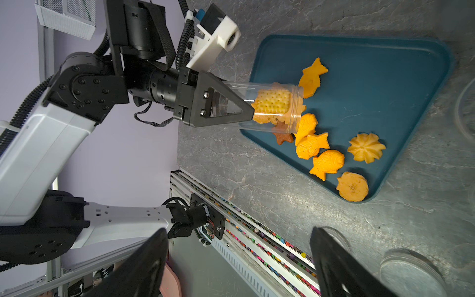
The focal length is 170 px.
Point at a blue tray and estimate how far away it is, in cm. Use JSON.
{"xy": [385, 78], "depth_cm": 23.7}
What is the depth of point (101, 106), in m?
0.201
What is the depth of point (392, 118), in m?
0.232
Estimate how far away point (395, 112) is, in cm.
23.0
